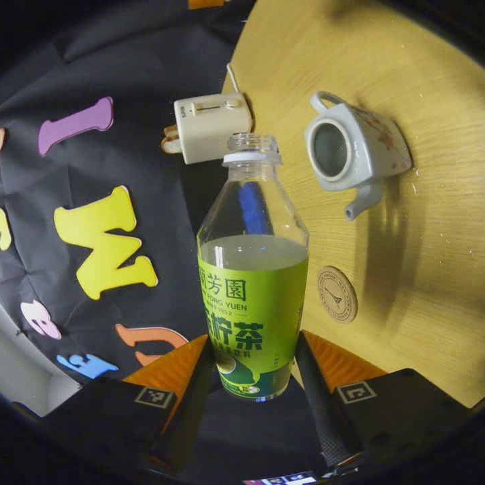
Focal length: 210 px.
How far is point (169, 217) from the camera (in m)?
0.60
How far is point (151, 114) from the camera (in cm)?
50.3
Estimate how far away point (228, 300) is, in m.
0.10
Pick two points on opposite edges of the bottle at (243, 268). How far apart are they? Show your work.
True size ≈ 5.3 cm
Endpoints: (199, 268), (307, 268)
Size in the image = 307 - 199 = 108 px
